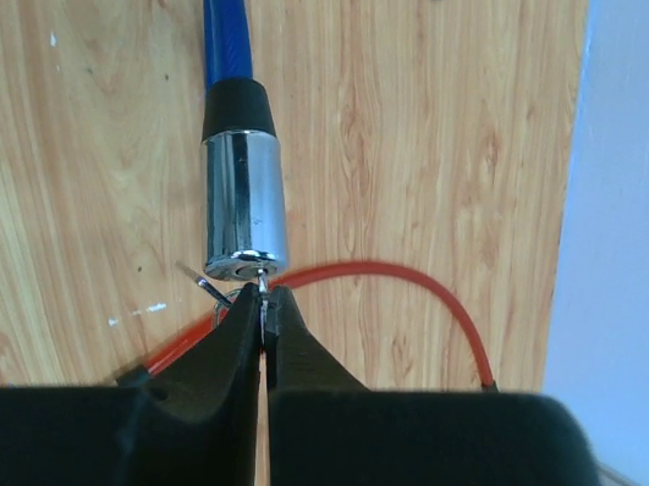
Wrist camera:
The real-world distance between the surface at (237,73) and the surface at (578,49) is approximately 57.6 cm.
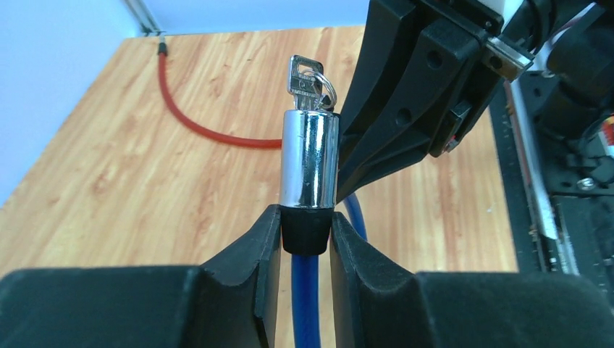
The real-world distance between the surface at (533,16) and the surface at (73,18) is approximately 72.4 cm.
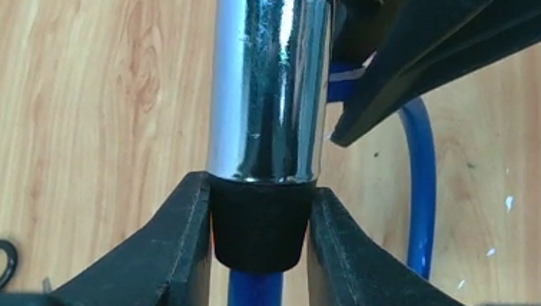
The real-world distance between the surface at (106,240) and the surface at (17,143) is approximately 11.0 cm.
